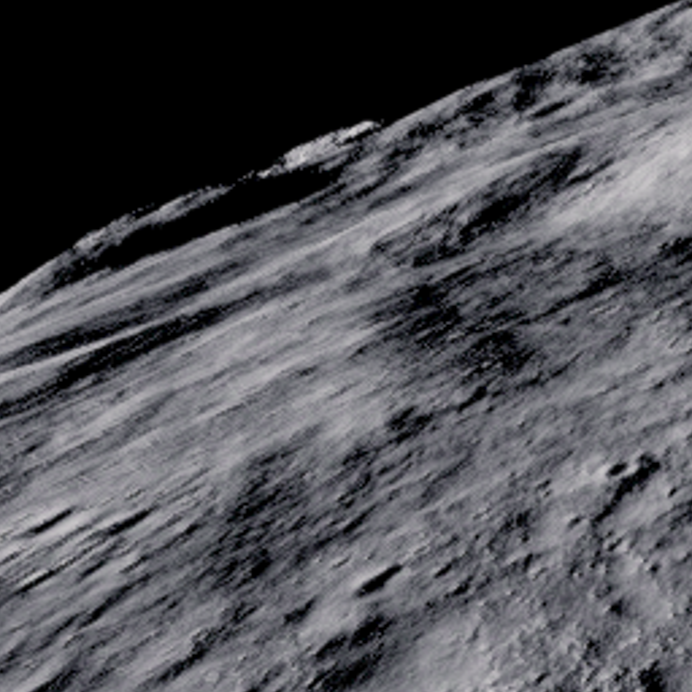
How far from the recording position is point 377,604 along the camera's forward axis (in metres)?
12.0

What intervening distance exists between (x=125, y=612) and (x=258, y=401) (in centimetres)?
1100

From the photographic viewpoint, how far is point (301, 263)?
5665 centimetres

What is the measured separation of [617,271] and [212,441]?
12650mm

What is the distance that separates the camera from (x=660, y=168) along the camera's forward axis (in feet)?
134

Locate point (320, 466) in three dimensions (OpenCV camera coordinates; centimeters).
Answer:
(-66, 227, 1804)

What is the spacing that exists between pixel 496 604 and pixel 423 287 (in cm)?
2346

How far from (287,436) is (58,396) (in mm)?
22408

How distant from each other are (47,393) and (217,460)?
23241 mm

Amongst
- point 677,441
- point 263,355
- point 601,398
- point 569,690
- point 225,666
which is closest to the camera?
point 569,690

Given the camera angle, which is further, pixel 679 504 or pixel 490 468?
pixel 490 468

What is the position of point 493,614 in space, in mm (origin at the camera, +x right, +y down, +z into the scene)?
(1522, 2913, 10915)

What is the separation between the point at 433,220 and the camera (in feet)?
173

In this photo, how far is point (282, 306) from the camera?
4240cm

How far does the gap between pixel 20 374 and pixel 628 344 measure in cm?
3870

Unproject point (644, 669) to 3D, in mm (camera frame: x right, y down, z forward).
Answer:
(2606, 2843, 9234)

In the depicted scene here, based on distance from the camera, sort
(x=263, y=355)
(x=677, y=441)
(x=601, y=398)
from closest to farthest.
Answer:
(x=677, y=441)
(x=601, y=398)
(x=263, y=355)

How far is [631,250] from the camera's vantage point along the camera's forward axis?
28520mm

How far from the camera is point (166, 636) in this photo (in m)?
12.9

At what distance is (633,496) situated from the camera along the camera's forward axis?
41.8 ft

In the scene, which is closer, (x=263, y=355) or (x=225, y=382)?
(x=225, y=382)

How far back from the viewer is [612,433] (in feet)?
49.4
